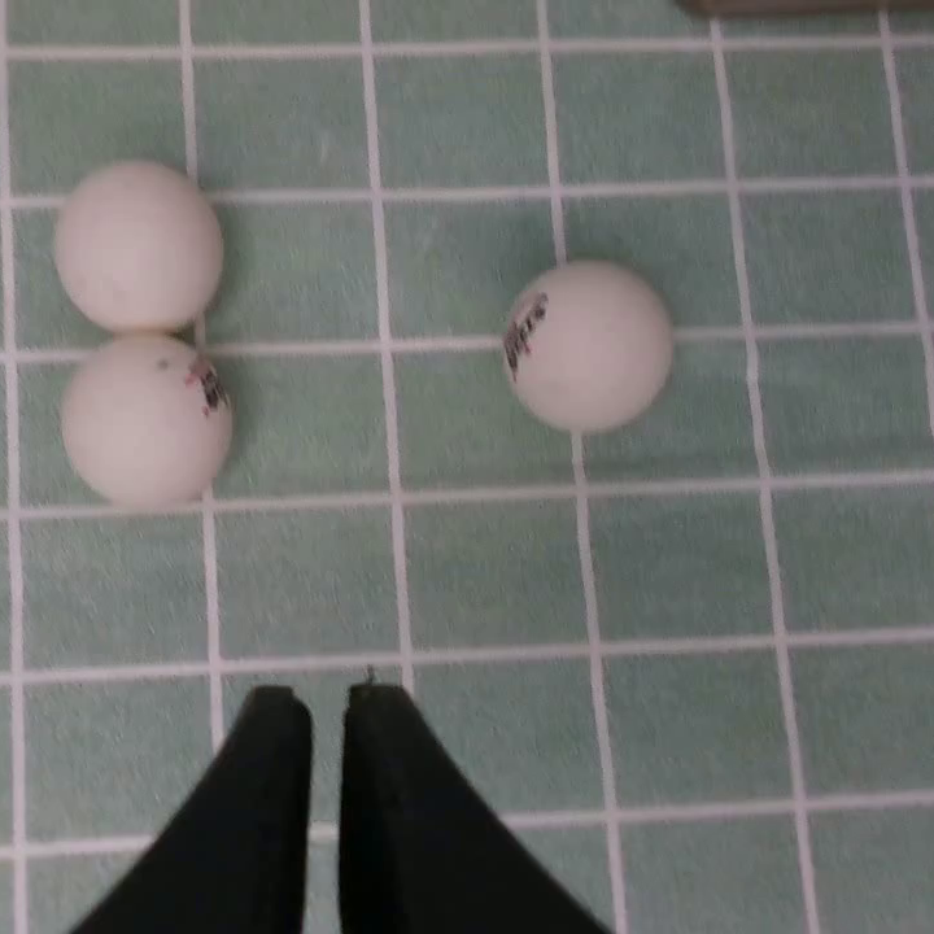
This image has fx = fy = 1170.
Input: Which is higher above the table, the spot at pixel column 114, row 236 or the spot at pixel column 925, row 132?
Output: The spot at pixel column 114, row 236.
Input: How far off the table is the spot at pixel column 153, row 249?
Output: 1.3 inches.
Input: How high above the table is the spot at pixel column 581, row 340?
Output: 1.4 inches.
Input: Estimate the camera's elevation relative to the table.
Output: 11.5 inches.
